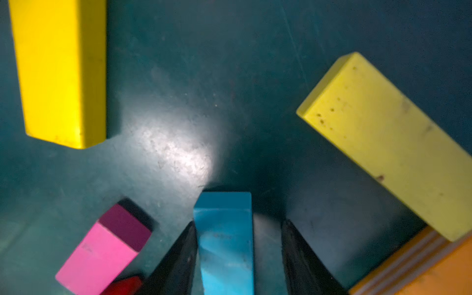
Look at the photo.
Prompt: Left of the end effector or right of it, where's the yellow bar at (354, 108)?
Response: right

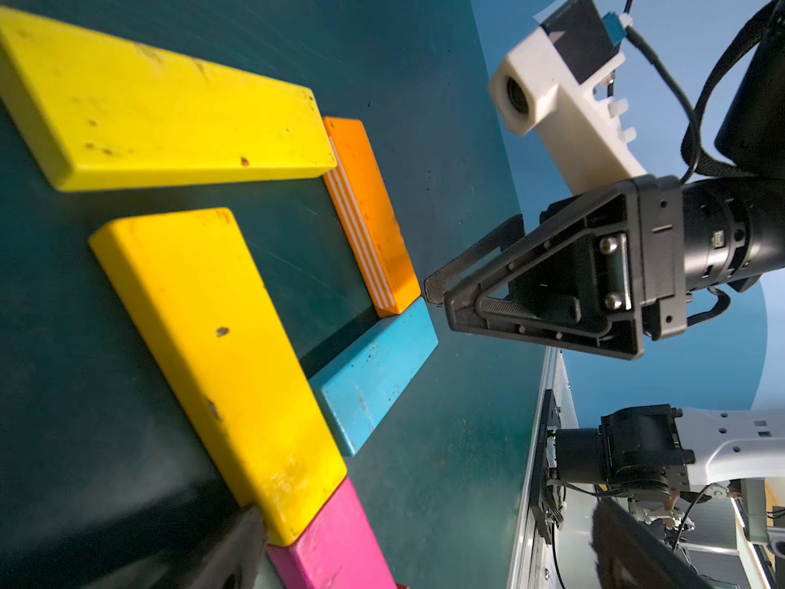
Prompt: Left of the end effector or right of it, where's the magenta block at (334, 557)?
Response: left

